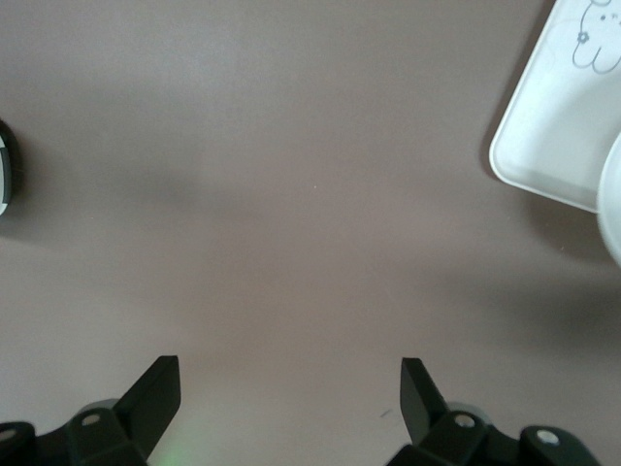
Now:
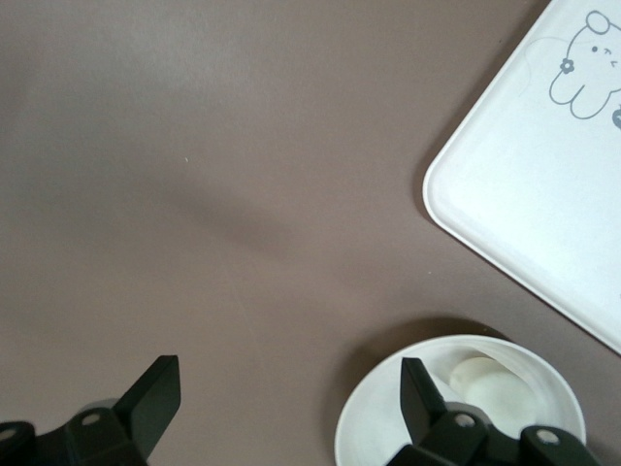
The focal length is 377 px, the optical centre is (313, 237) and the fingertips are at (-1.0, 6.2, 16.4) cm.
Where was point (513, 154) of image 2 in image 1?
[555, 115]
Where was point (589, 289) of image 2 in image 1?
out of view
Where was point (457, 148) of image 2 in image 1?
[509, 123]
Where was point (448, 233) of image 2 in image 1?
[516, 185]
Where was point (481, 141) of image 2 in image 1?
[527, 112]
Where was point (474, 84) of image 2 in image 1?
[511, 74]
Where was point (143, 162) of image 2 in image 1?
[287, 198]
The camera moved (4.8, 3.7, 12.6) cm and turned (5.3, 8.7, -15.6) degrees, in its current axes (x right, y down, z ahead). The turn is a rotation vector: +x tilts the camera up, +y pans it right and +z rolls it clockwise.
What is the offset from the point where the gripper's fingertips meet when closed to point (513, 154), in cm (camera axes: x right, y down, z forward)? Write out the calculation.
Match in image 1: (555, 115)
Lens distortion: small
Without the rotation = (555, 115) rotated by (-5.3, -8.7, 15.6) degrees = (495, 215)
Parallax in y = 215 - 154 = 61 px
Pixels from centre = 215 - 237 = -22 px
Depth = (focal length · move down - pixels from centre · move ahead) / parallax = (377 · 3.7 - (-22) · 12.6) / 61 = (1394.9 - (-277.2)) / 61 = 1672.1 / 61 = 27.4 cm
Right of the camera ≈ 14.7 cm
Down from the camera ≈ -6.0 cm
From the fingertips = (right, down, depth) - fingertips = (14.7, -6.0, 27.4) - (-1.0, 6.2, 16.4) = (15.7, -12.2, 11.0) cm
Is that point where the fingertips would close? no
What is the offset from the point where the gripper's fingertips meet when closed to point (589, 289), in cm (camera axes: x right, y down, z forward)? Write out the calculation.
Match in image 1: out of view, so can't triangulate
Depth by eye ≈ 28.7 cm
Right of the camera ≈ 21.3 cm
Down from the camera ≈ 4.0 cm
From the fingertips = (right, down, depth) - fingertips = (21.3, 4.0, 28.7) - (-1.0, 6.2, 16.4) = (22.3, -2.2, 12.3) cm
Is that point where the fingertips would close? no
